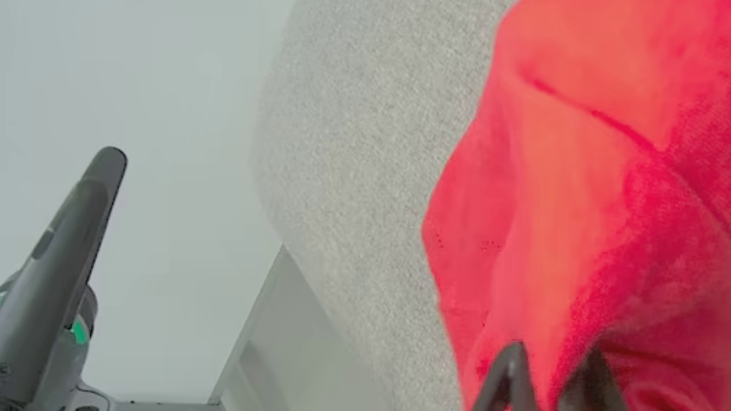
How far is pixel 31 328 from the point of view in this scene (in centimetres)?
27.2

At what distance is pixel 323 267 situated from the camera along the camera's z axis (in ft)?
1.211

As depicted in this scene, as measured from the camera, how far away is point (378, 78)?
36.0 cm

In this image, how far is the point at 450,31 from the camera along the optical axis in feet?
1.031

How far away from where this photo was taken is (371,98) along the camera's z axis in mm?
361

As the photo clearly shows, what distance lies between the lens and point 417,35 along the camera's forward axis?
1.110 ft
